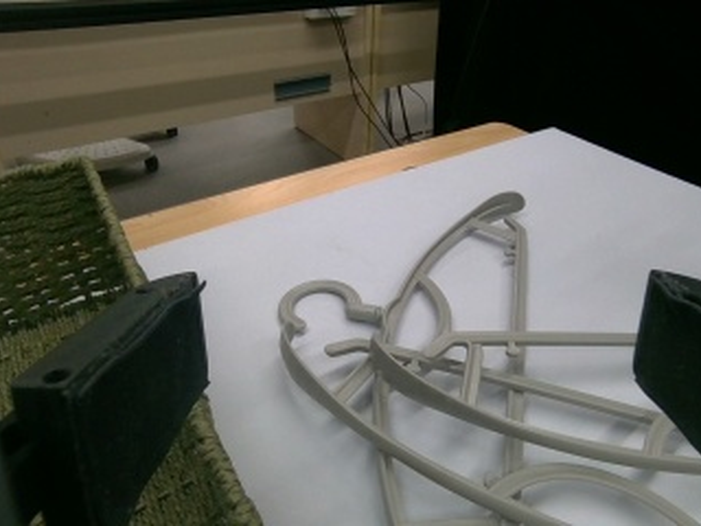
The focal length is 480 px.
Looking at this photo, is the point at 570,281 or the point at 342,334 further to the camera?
the point at 570,281

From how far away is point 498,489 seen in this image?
24.9 centimetres

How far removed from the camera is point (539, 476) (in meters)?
0.254

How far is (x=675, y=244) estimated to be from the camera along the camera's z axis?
456 mm

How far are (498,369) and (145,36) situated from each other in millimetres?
1347

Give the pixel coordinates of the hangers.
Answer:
(454, 371)

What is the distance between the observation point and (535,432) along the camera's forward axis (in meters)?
0.264

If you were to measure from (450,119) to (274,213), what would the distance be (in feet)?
4.045

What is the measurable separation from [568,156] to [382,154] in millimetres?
250

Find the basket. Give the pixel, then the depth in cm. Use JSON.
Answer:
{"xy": [5, 253], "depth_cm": 32.5}

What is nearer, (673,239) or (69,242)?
(69,242)

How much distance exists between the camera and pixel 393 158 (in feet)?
2.132

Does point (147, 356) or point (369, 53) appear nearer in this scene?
point (147, 356)

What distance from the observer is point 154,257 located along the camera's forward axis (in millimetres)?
431

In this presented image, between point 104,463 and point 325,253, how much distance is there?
37.8 cm

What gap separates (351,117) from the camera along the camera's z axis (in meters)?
1.864

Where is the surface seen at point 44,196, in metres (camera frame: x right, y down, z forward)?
(-0.201, -0.044, 0.320)

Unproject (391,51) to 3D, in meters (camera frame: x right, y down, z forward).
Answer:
(0.149, -0.772, 1.726)

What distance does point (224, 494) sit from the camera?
0.141 m
